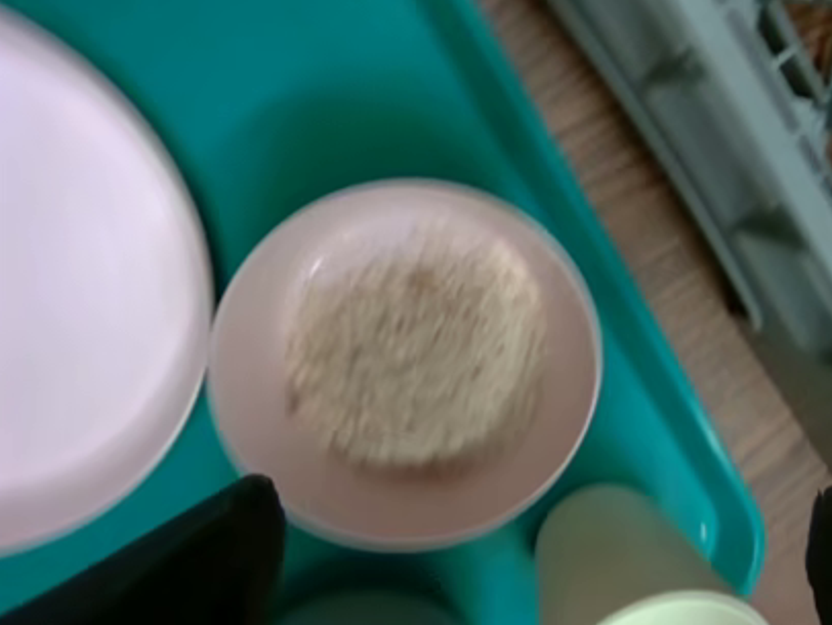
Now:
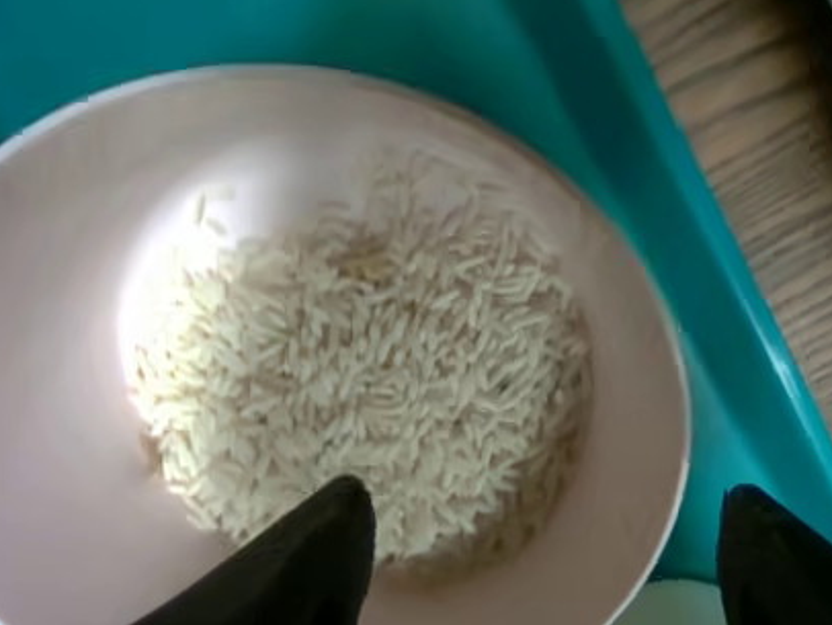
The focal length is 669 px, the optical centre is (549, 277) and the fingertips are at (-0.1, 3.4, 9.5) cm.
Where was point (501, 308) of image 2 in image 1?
[498, 304]
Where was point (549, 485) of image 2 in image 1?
[528, 408]
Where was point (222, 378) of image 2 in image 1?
[341, 348]
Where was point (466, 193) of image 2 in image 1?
[479, 239]
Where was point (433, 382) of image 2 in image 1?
[461, 348]
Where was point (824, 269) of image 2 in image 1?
[677, 283]
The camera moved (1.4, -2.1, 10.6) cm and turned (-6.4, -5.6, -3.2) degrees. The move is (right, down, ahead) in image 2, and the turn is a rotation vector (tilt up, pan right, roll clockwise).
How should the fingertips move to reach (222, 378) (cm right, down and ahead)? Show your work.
In image 1: (341, 348)
Lens distortion: small
Corrected for the turn = (341, 348) rotated by (6.4, 5.6, 3.2) degrees = (410, 263)
Shift in x = 410 - 222 = 188 px
Pixels from centre = 410 - 549 = -139 px
Depth = (focal length × move right - pixels from centre × move ahead) / shift = (669 × 1.4 - (-139) × 10.6) / 188 = (936.6 - (-1473.4)) / 188 = 2410 / 188 = 12.8 cm
Right of the camera = (x - centre x) × depth / focal length = (222 - 549) × 12.8 / 669 = -6.3 cm
Down from the camera = (y - centre y) × depth / focal length = (378 - 277) × 12.8 / 669 = 1.9 cm
Offset = (right, down, depth) - fingertips = (-6.3, 1.9, 12.8) - (-0.1, 3.4, 9.5) = (-6.2, -1.5, 3.3) cm
Between the fingers? no
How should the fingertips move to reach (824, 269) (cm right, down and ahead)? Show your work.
In image 1: (677, 283)
Lens distortion: small
Corrected for the turn = (677, 283) rotated by (6.4, 5.6, 3.2) degrees = (749, 216)
Shift in x = 749 - 824 = -75 px
Pixels from centre = 749 - 549 = 200 px
Depth = (focal length × move right - pixels from centre × move ahead) / shift = (669 × 1.4 - 200 × 10.6) / (-75) = (936.6 - 2120) / (-75) = -1183.4 / (-75) = 15.8 cm
Right of the camera = (x - centre x) × depth / focal length = (824 - 549) × 15.8 / 669 = 6.5 cm
Down from the camera = (y - centre y) × depth / focal length = (269 - 277) × 15.8 / 669 = -0.2 cm
Offset = (right, down, depth) - fingertips = (6.5, -0.2, 15.8) - (-0.1, 3.4, 9.5) = (6.6, -3.6, 6.3) cm
Between the fingers? no
